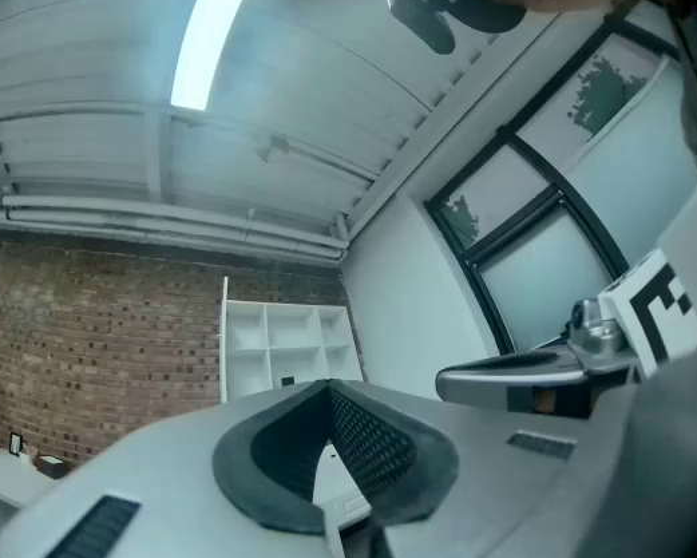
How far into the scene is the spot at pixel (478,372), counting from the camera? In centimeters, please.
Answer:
12.0 cm
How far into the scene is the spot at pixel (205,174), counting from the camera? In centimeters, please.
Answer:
128.5 cm
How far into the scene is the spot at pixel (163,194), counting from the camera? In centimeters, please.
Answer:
112.9 cm
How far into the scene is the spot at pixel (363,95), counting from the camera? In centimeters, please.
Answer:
114.1 cm
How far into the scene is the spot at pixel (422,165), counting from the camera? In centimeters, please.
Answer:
153.0 cm
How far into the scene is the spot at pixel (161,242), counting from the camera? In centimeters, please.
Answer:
128.7 cm
